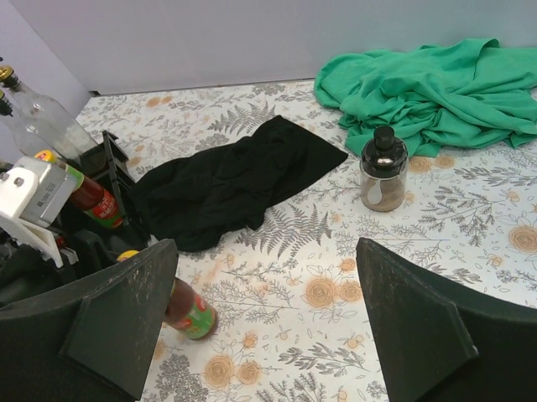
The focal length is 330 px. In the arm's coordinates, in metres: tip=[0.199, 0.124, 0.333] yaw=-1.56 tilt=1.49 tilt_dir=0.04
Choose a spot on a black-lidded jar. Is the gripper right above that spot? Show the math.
Black-lidded jar: pixel (384, 171)
Spot straight below the gripper: (337, 365)
Gap right in the image ≈ 0.093 m
Gap up in the image ≈ 0.212 m
Image right, in the arm's axes = (cos(yaw), sin(yaw)) = (cos(-1.56), sin(-1.56)) = (0.011, -1.000)
Image up, in the arm's axes = (-sin(yaw), cos(yaw)) = (1.000, 0.011)
Move = gap right × image right + gap up × image up = 0.093 × (0.011, -1.000) + 0.212 × (1.000, 0.011) = (0.213, -0.091) m
Goal = tip + move = (0.199, 0.124) + (0.213, -0.091) = (0.412, 0.033) m
Length of the move = √(0.213² + (-0.091)²) = 0.232 m
Lined up (within 0.02 m)? 0.232 ≥ 0.02, so no
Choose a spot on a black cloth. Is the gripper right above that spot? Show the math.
Black cloth: pixel (226, 181)
Spot straight below the gripper: (337, 365)
Gap right in the image ≈ -0.140 m
Gap up in the image ≈ 0.264 m
Image right, in the arm's axes = (cos(yaw), sin(yaw)) = (cos(-1.56), sin(-1.56)) = (0.011, -1.000)
Image up, in the arm's axes = (-sin(yaw), cos(yaw)) = (1.000, 0.011)
Move = gap right × image right + gap up × image up = -0.140 × (0.011, -1.000) + 0.264 × (1.000, 0.011) = (0.262, 0.143) m
Goal = tip + move = (0.199, 0.124) + (0.262, 0.143) = (0.461, 0.267) m
Length of the move = √(0.262² + 0.143²) = 0.298 m
Lined up (within 0.02 m)? 0.298 ≥ 0.02, so no
